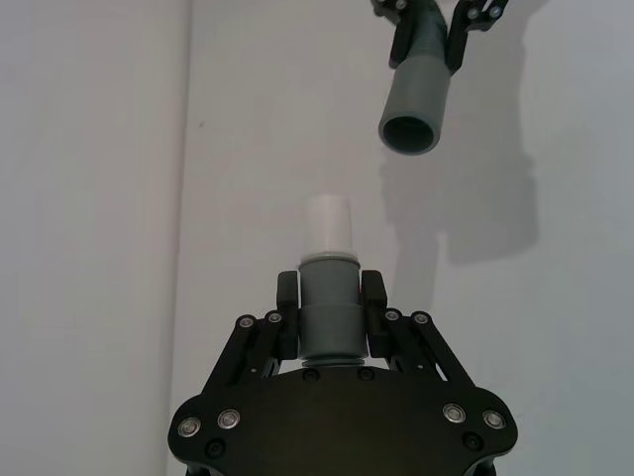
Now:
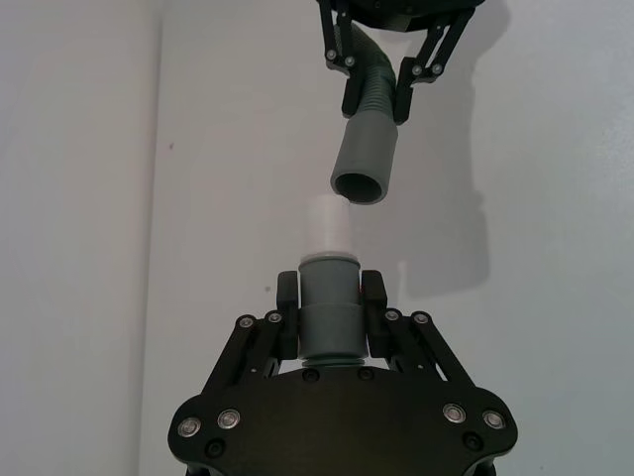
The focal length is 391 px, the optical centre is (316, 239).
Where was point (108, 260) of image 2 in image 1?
[143, 227]
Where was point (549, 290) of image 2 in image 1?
[600, 258]
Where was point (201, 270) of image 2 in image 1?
[235, 237]
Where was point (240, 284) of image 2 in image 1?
[274, 251]
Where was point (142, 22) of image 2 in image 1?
out of view
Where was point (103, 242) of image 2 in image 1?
[138, 210]
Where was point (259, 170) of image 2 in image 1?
[294, 137]
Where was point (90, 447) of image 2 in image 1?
[128, 405]
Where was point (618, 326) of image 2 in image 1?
out of view
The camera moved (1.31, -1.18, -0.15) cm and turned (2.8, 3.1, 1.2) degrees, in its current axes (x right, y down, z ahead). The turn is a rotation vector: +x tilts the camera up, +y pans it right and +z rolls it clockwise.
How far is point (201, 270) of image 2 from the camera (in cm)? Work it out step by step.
In image 1: (235, 237)
Lens distortion: small
Without the rotation = (235, 237) rotated by (-2.8, -3.1, -1.2) degrees = (213, 258)
Disparity in x = 213 - 201 = 12 px
Pixels from centre = 213 - 316 = -103 px
Depth = (focal length * move right - pixels from centre * move ahead) / disparity = (391 * 1.31 - (-103) * (-0.15)) / 12 = (512.21 - 15.45) / 12 = 496.76 / 12 = 41.4 cm
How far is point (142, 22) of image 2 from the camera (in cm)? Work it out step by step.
In image 1: out of view, so can't triangulate
Estimated depth ~ 52.9 cm
